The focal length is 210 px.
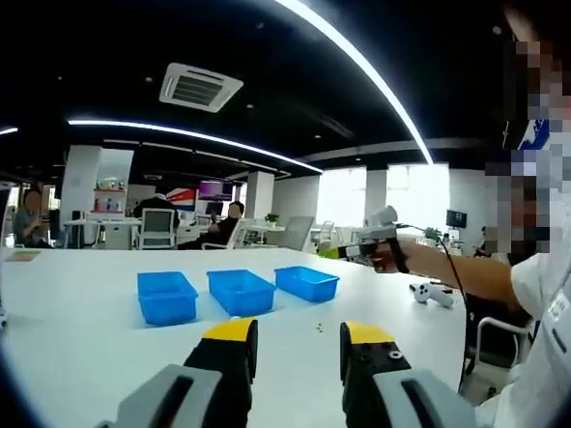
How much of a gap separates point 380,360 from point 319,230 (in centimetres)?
440.7

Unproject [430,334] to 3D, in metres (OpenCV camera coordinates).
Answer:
(0.299, 0.244, 0.290)

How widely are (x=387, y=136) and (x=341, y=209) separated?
2036 millimetres

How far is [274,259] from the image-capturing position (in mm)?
1041

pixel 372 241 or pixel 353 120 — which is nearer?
pixel 372 241

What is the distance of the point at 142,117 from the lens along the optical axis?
263.0cm

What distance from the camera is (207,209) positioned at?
341.8 centimetres

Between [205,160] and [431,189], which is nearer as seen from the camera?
[431,189]

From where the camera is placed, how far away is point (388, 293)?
57.7 centimetres

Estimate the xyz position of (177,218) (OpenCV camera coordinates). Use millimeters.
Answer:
(-1434, 43, 2456)

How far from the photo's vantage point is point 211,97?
2.188 meters

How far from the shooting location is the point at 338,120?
3.090 metres

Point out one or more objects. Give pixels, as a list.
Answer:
- white table [75, 338]

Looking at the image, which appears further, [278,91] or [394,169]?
[394,169]

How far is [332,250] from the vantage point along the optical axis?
18.79 inches

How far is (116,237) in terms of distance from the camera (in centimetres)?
217.5

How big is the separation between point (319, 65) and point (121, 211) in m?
3.737

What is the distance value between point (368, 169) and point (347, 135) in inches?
45.72
